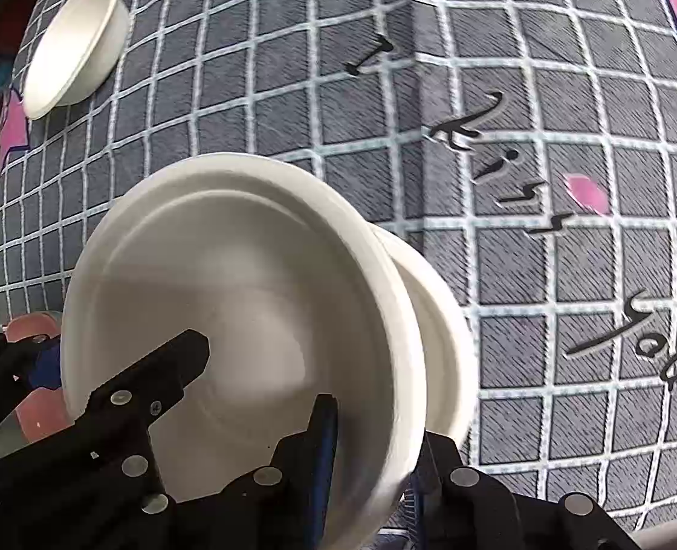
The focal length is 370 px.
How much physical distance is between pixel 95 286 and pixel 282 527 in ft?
0.413

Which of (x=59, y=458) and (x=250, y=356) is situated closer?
(x=59, y=458)

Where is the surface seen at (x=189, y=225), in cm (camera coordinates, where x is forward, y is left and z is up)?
(13.6, 5.8, 2.0)

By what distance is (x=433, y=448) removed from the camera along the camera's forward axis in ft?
0.300

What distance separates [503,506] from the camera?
0.197 ft

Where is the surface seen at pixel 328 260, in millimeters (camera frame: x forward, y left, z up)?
(119, 3, 5)

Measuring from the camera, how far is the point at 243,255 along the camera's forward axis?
0.143 m

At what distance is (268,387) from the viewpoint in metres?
0.150

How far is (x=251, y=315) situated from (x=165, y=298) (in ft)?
0.136

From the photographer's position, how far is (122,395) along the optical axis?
0.093m

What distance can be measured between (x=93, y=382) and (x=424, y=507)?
143mm

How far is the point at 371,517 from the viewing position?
0.090m

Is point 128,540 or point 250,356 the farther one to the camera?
point 250,356

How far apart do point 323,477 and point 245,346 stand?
82 millimetres

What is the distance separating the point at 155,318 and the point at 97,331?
0.028 meters

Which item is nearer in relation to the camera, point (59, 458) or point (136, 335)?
point (59, 458)

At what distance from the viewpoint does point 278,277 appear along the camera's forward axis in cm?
14.2

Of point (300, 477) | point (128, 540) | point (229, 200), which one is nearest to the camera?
point (128, 540)

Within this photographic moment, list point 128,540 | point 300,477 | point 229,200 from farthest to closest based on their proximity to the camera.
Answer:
point 229,200
point 300,477
point 128,540

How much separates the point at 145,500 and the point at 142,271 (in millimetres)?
104

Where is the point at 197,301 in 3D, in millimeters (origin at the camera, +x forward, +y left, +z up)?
(154, 61, -11)

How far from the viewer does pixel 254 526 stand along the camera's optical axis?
2.32 inches

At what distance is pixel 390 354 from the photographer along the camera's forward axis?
0.096 metres
